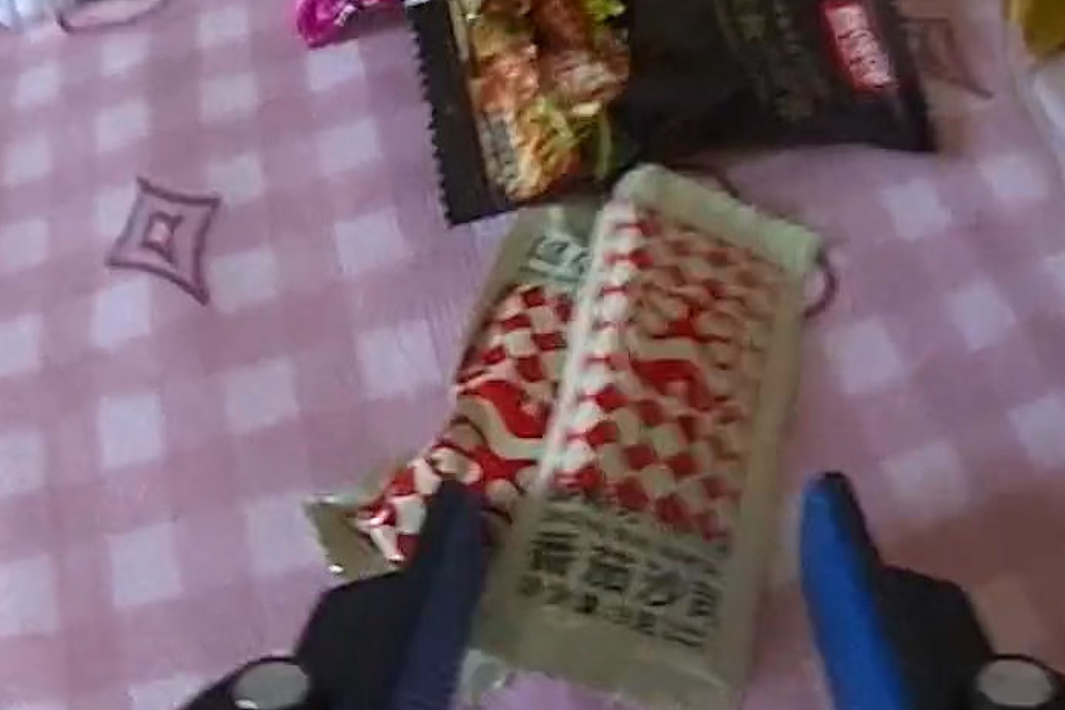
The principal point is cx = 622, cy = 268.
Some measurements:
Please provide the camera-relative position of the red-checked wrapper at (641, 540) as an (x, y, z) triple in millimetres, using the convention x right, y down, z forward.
(1, 36, 121)

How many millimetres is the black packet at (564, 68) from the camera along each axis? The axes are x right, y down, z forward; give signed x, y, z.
(-13, -35, 164)

